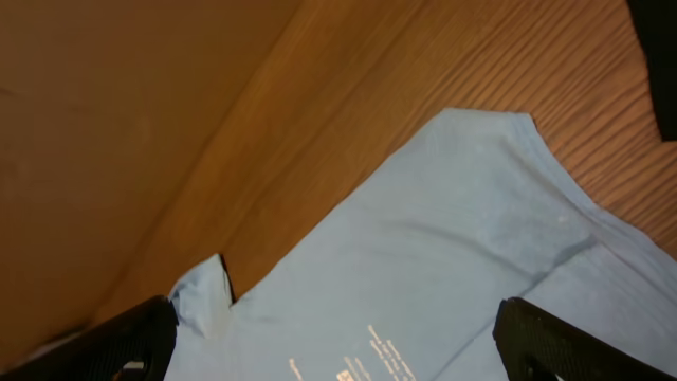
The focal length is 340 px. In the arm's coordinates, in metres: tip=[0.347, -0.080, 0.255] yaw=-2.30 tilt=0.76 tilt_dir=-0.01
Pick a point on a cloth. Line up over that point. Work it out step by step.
Cloth: pixel (469, 229)
Where the gripper would land: (487, 255)
Offset right in the picture: about -0.016 m
Offset up in the picture: about 0.025 m
Picture right, in the arm's axes = (cos(yaw), sin(yaw)) = (cos(-2.30), sin(-2.30)) = (-0.666, -0.746)
Picture up, in the arm's axes = (-sin(yaw), cos(yaw)) = (0.746, -0.666)
Move = offset right * picture right + offset up * picture up = -0.016 * (-0.666, -0.746) + 0.025 * (0.746, -0.666) = (0.029, -0.005) m
New position = tip + move = (0.347, -0.080) + (0.029, -0.005) = (0.376, -0.085) m
Length of the move = sqrt(0.029^2 + (-0.005)^2) = 0.029 m
Lined up before the move (within 0.02 m)? 0.029 >= 0.02, so no
